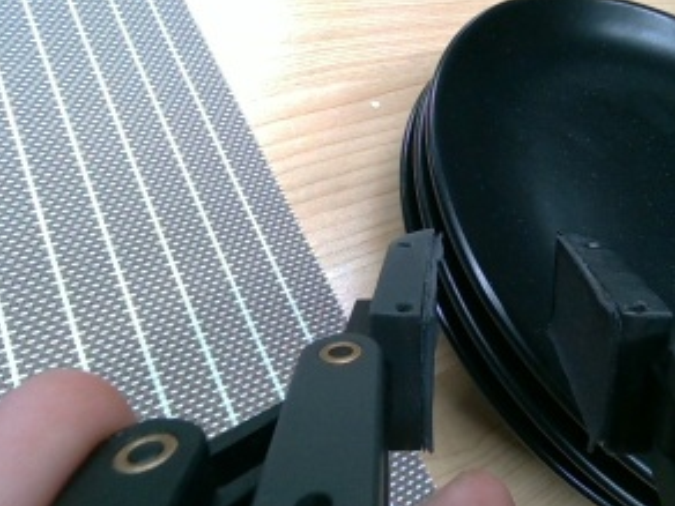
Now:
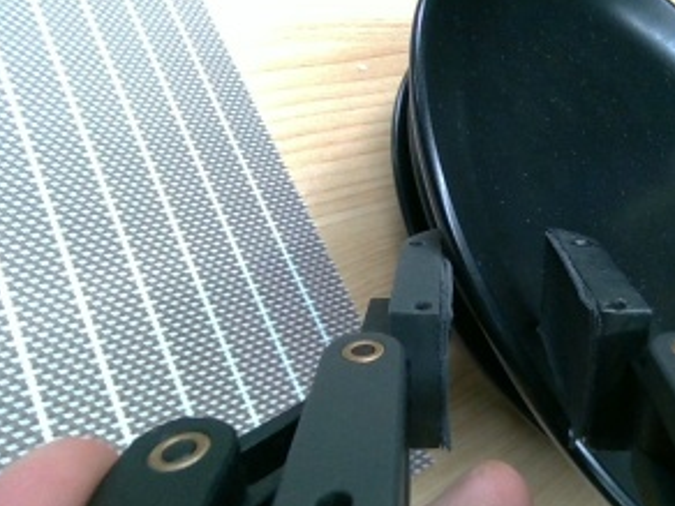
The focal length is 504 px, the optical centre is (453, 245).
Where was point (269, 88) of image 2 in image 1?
[279, 138]
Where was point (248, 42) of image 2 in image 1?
[258, 94]
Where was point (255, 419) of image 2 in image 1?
hidden
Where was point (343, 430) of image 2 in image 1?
on the gripper
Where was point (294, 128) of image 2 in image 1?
[305, 175]
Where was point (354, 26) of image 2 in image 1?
[367, 64]
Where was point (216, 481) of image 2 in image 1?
on the gripper
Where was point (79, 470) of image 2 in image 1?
on the gripper
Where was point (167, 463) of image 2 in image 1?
on the gripper
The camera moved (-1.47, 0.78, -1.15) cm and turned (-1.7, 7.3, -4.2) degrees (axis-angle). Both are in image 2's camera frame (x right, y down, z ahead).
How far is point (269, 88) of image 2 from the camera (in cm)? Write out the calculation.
Match in image 1: (279, 138)
Lens distortion: small
Corrected for the turn = (279, 138) rotated by (1.7, -7.3, 4.2) degrees = (211, 100)
Disparity in x = 211 − 269 = -58 px
Pixels from centre = 211 − 453 = -242 px
Depth = (focal length × move right − pixels from centre × move ahead) / disparity = (504 × (-1.47) − (-242) × (-1.15)) / (-58) = (-740.88 − 278.3) / (-58) = -1019.18 / (-58) = 17.6 cm
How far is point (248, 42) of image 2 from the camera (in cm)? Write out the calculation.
Match in image 1: (258, 94)
Lens distortion: small
Corrected for the turn = (258, 94) rotated by (1.7, -7.3, 4.2) degrees = (191, 51)
Disparity in x = 191 − 248 = -57 px
Pixels from centre = 191 − 453 = -262 px
Depth = (focal length × move right − pixels from centre × move ahead) / disparity = (504 × (-1.47) − (-262) × (-1.15)) / (-57) = (-740.88 − 301.3) / (-57) = -1042.18 / (-57) = 18.3 cm
